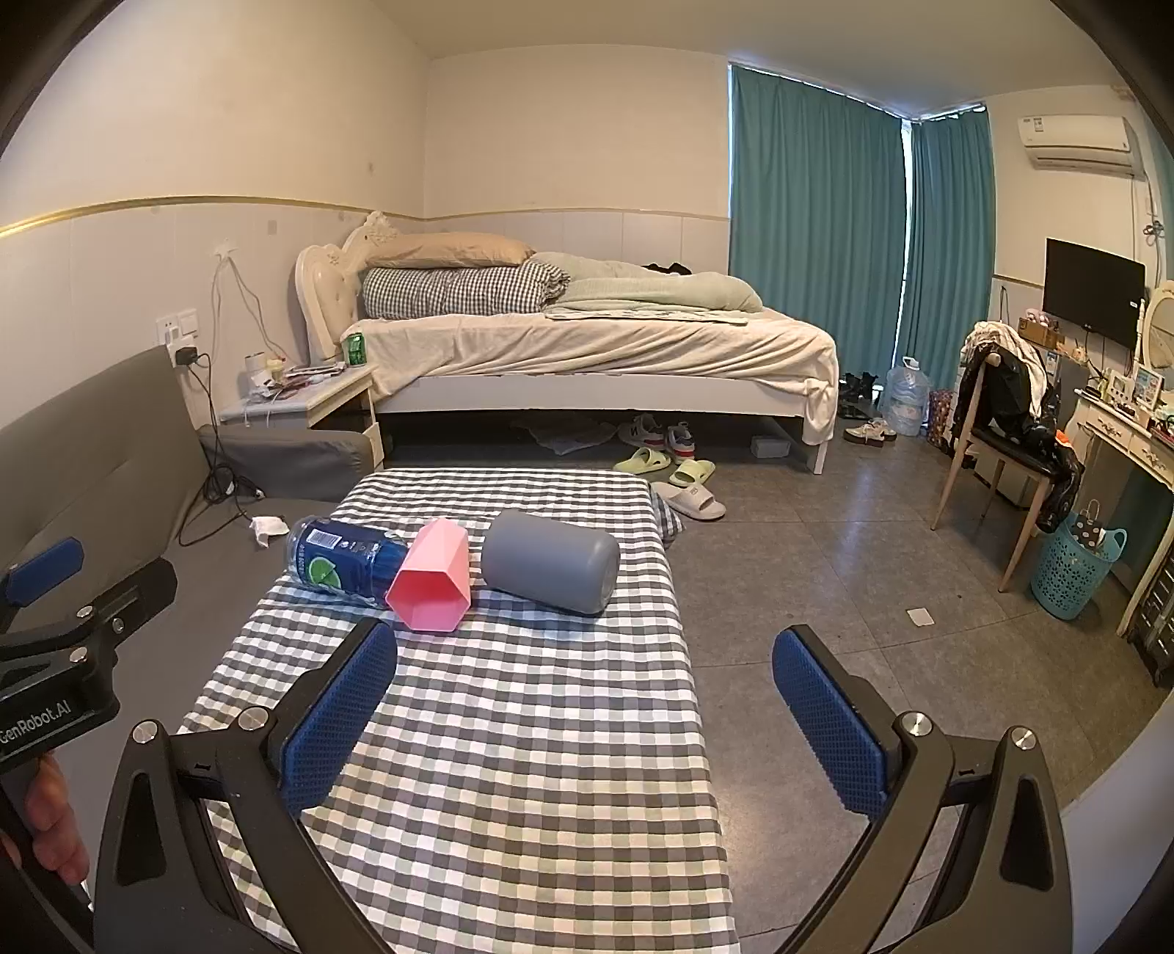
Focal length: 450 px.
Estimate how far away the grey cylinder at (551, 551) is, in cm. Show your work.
Real size ≈ 6.9 cm
Endpoints: (539, 602), (559, 521)
Size in pixels = sqrt((559 - 539)^2 + (602 - 521)^2) = 83 px
Distance = focal length * real size / size in pixels = 450 * 6.9 / 83 = 37.4 cm
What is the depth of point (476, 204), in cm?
254.9
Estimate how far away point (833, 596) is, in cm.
110.9
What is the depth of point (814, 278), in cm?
276.2
